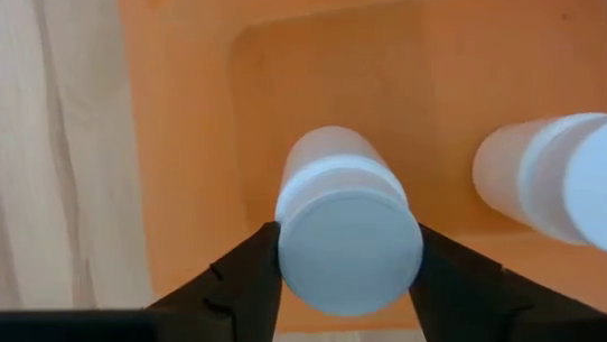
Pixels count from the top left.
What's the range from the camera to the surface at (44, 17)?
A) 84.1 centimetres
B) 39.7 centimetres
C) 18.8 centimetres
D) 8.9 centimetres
C) 18.8 centimetres
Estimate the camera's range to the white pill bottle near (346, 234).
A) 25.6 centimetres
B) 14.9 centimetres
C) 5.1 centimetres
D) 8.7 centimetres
D) 8.7 centimetres
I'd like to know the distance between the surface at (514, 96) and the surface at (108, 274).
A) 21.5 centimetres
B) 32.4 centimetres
A) 21.5 centimetres
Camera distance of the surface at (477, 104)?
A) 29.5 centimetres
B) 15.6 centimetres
B) 15.6 centimetres
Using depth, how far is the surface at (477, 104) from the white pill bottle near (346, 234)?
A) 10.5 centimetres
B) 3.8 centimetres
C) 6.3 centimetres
A) 10.5 centimetres
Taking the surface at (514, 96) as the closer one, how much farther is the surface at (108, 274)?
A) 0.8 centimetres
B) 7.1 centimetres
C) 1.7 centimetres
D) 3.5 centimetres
D) 3.5 centimetres
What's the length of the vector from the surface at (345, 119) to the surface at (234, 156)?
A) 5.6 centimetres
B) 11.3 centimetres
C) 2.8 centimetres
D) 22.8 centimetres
A) 5.6 centimetres
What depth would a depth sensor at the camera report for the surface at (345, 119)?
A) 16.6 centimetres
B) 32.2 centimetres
A) 16.6 centimetres
